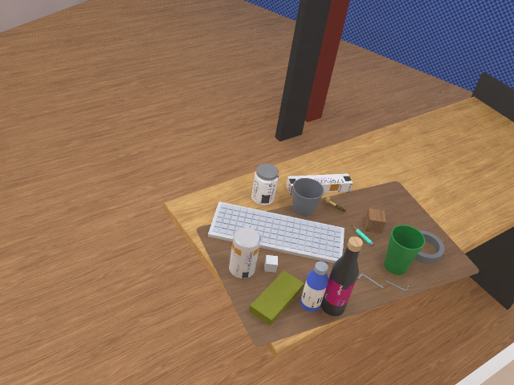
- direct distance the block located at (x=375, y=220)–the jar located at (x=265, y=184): 0.32 m
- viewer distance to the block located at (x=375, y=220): 1.54 m
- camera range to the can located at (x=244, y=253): 1.32 m
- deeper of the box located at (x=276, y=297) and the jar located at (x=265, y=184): the jar
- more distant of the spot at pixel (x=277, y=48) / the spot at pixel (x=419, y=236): the spot at pixel (x=277, y=48)
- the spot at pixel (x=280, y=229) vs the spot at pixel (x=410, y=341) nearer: the spot at pixel (x=280, y=229)
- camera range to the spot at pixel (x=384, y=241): 1.55 m
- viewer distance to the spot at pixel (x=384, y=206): 1.66 m
